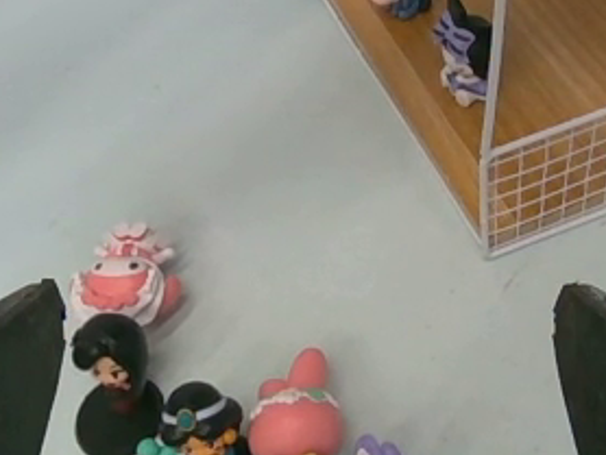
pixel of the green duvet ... Not found
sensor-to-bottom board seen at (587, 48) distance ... 519 mm
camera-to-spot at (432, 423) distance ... 402 mm
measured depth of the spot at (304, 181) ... 509 mm
